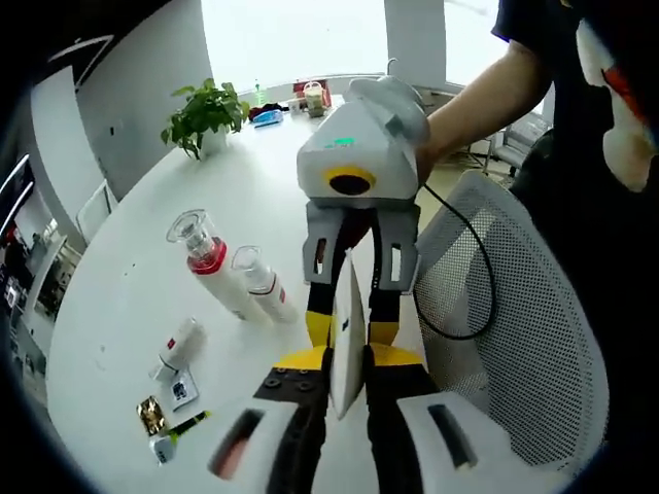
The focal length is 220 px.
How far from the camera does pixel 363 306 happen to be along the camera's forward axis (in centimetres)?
27.2

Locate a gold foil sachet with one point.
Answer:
[151, 415]

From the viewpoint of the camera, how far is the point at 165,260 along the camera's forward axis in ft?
1.183

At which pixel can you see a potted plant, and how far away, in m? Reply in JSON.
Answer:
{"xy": [204, 113], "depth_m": 0.584}

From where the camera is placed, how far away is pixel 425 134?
106mm

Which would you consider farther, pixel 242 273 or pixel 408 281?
pixel 242 273

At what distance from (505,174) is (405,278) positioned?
8.614ft

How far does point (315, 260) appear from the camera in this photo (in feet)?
0.539

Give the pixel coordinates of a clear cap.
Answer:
(263, 286)

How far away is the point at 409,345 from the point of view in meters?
0.228

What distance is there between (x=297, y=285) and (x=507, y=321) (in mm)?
277

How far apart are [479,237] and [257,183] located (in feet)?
1.621

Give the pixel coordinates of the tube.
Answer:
(347, 334)

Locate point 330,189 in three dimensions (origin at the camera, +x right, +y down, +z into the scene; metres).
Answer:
(-0.002, -0.034, 0.128)

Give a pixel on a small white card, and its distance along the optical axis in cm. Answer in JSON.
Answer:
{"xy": [182, 390], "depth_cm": 19.2}

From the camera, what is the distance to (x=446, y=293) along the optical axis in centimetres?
26.7

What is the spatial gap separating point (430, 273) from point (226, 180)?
1.873 ft

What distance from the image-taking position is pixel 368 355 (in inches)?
3.94

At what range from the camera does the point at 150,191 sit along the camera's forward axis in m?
0.635

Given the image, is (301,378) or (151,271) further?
(151,271)

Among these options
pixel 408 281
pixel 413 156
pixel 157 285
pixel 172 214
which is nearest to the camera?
pixel 413 156

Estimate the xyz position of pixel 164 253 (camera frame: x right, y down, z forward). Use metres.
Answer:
(-0.376, 0.016, 0.376)

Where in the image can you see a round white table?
[134,278]
